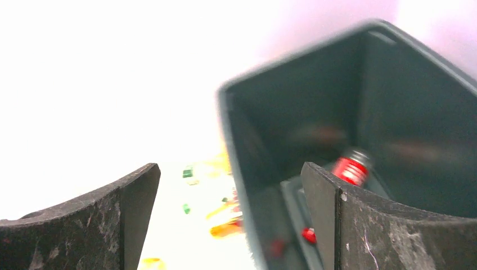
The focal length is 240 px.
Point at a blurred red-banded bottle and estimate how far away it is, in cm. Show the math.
Location: (350, 169)
Edge pixels: (339, 158), (368, 174)
Size in the image = √((368 - 339)² + (174 - 158)²) = 33 px
Physical size ≈ 6.8 cm
Depth = focal length · physical size / size in the image = 240 · 6.8 / 33 = 49.5 cm
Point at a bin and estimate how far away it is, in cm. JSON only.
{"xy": [393, 101], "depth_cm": 37.5}
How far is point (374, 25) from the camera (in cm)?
34.7
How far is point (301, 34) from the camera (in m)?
0.431
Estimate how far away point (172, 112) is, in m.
0.549
